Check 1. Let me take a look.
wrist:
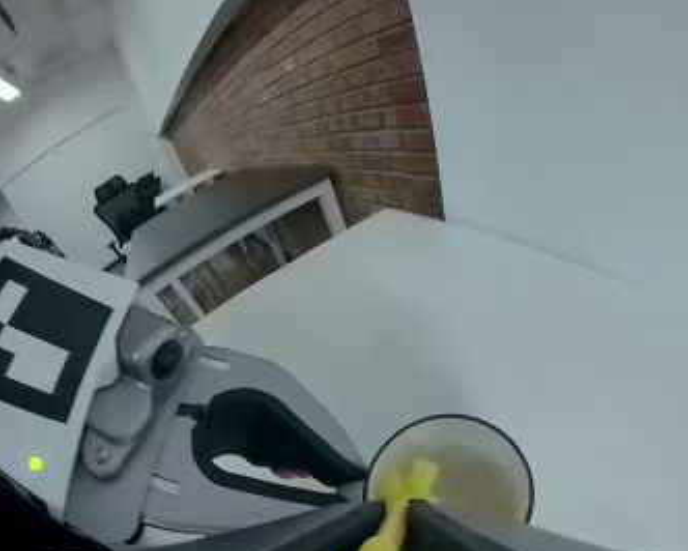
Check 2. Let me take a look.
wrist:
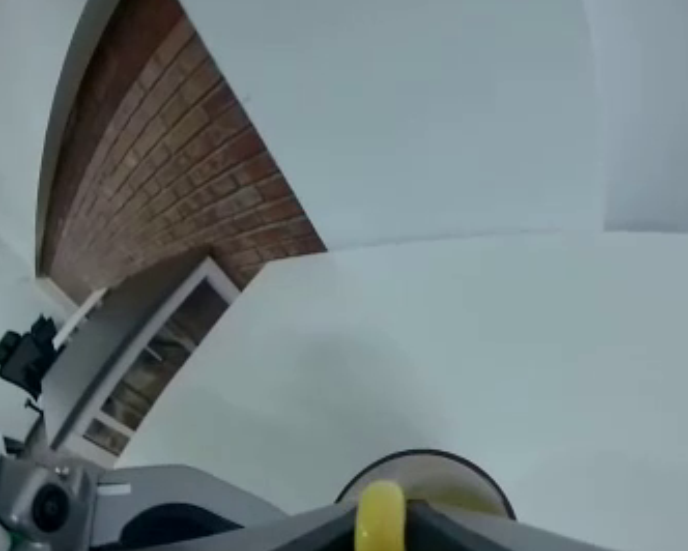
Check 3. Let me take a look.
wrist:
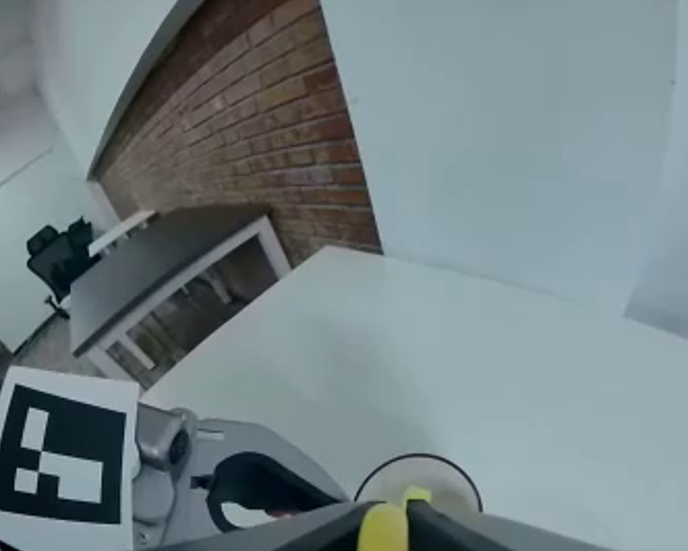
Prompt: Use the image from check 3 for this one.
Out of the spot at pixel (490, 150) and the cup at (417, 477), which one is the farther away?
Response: The spot at pixel (490, 150) is the farther one.

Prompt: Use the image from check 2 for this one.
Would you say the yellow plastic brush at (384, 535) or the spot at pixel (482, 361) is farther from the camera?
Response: The spot at pixel (482, 361).

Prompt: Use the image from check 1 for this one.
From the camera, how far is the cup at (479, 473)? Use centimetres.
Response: Depth: 11.6 centimetres.

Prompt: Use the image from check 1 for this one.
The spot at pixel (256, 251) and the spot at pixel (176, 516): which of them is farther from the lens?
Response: My answer is the spot at pixel (256, 251).

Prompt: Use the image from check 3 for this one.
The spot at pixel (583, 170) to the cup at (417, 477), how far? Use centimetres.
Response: My estimate is 33.0 centimetres.

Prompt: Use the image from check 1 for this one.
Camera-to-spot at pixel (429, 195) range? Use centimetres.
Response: Approximately 82.3 centimetres.

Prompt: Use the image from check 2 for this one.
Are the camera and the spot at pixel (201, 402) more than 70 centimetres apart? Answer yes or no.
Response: no

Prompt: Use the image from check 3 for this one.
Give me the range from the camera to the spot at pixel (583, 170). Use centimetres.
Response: Its depth is about 26.9 centimetres.

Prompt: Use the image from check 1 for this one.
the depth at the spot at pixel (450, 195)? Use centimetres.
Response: Roughly 49.9 centimetres from the viewpoint.

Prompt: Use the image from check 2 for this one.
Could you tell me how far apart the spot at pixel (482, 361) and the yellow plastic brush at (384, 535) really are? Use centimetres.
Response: About 19.0 centimetres apart.

